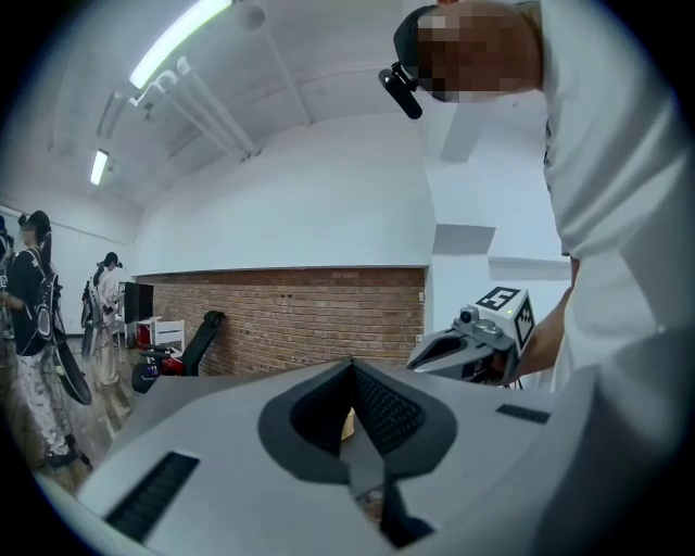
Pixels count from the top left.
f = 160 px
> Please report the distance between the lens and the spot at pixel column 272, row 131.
I'd say 1563 mm.
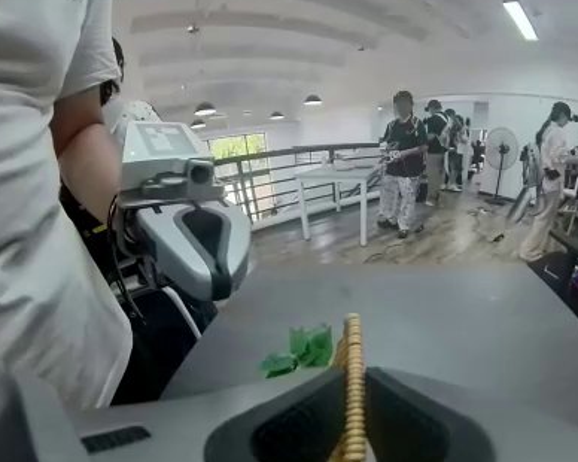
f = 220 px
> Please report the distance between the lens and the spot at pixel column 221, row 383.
I'd say 334 mm.
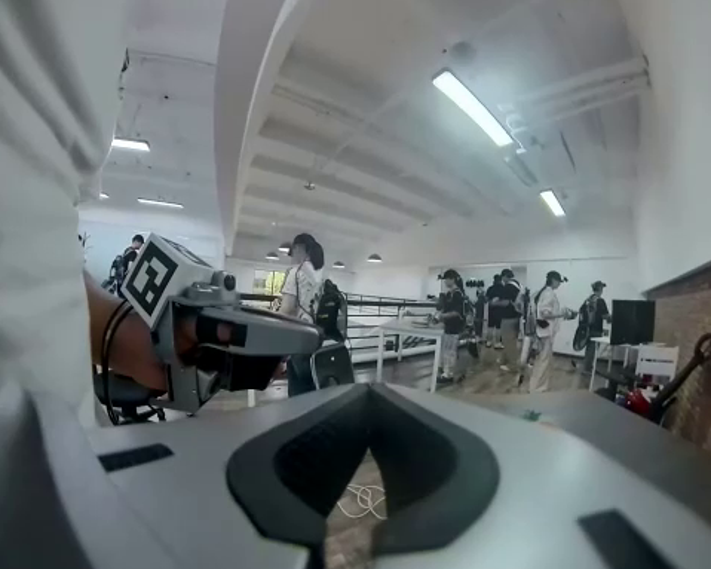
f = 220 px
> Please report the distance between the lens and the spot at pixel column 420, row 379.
I'd say 3121 mm.
